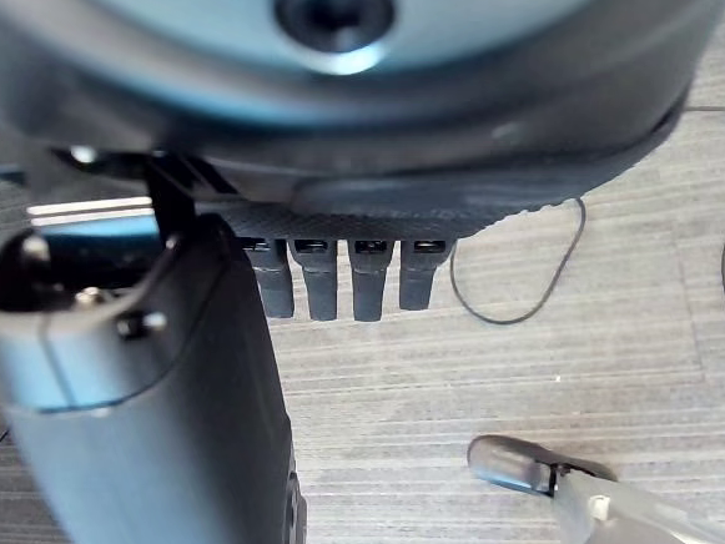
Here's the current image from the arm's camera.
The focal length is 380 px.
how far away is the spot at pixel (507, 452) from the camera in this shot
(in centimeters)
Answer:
54.3 centimeters.
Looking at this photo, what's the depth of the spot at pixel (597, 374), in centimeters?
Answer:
55.4 centimeters.
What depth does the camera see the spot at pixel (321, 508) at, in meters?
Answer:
0.579 meters.
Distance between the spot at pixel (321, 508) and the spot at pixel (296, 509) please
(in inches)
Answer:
23.1 inches.
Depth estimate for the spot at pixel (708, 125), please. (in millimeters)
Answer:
590 millimeters.
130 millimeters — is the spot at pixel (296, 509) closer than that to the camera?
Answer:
Yep.
